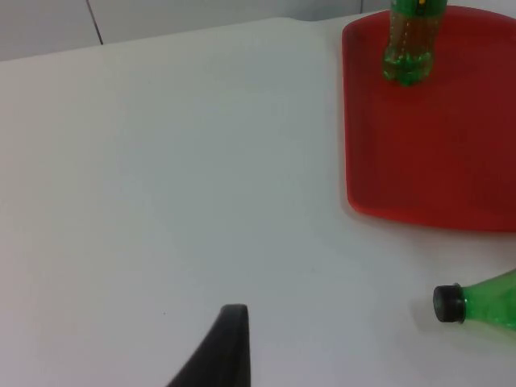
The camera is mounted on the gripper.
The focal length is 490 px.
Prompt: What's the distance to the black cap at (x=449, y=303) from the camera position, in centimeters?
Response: The black cap at (x=449, y=303) sits about 39.5 centimeters away.

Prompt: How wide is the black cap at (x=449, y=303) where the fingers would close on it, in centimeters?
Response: Around 2.4 centimeters, I'd say.

